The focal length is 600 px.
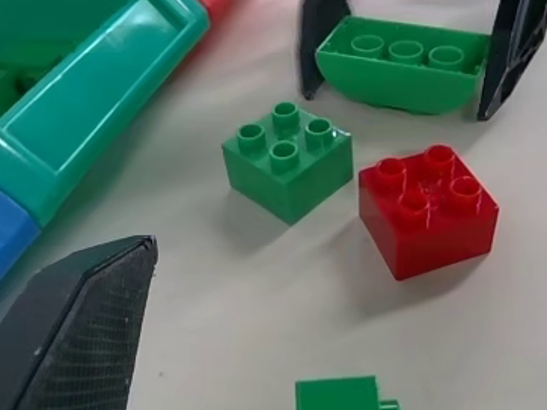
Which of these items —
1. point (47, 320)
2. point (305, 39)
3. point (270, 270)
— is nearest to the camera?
point (47, 320)

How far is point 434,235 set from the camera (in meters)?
0.17

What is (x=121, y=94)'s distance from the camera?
21.1 cm

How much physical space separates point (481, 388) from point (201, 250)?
0.10 m

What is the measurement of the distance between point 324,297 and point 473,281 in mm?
45

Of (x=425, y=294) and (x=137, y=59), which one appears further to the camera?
(x=137, y=59)

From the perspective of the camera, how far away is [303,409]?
0.445ft

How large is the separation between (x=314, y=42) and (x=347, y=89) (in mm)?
27

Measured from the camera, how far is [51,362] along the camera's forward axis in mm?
64

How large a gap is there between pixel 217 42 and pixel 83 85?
0.11m

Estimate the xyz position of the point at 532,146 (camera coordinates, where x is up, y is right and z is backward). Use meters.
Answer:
(0.021, 0.095, -0.213)

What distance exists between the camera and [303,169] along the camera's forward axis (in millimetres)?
194

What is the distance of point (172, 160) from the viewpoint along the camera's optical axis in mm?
240

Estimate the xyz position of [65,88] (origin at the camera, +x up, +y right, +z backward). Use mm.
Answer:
(38, -67, -198)

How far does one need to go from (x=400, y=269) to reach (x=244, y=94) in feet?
0.40

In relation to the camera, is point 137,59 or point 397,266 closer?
point 397,266

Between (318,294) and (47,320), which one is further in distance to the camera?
(318,294)

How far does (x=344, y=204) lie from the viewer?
0.21 m

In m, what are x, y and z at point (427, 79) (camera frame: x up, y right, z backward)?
(0.047, 0.058, -0.222)

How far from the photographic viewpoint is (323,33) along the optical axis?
25.6 cm

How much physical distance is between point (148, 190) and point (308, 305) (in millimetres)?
84

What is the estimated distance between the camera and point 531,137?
21.6cm

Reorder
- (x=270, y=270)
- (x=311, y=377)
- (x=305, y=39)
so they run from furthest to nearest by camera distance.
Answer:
(x=305, y=39) > (x=270, y=270) > (x=311, y=377)
